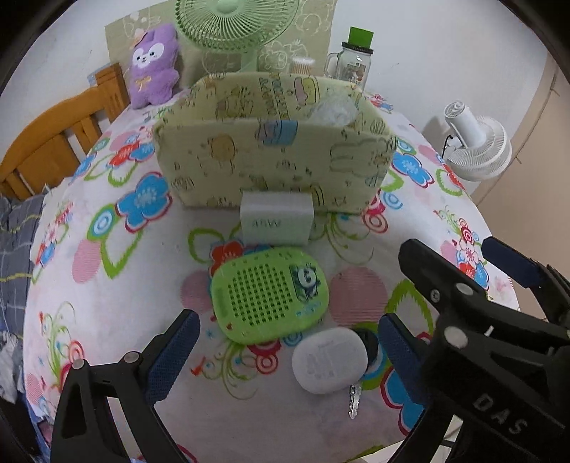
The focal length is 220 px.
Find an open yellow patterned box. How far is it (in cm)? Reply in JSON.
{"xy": [270, 156], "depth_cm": 15.4}
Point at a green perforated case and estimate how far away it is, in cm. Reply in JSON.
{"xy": [267, 295], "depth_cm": 16.6}
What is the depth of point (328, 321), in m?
0.17
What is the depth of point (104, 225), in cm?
19.5
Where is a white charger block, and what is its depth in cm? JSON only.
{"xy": [276, 222], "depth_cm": 16.8}
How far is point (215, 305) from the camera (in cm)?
15.9
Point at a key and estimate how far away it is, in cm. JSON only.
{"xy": [354, 400], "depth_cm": 13.5}
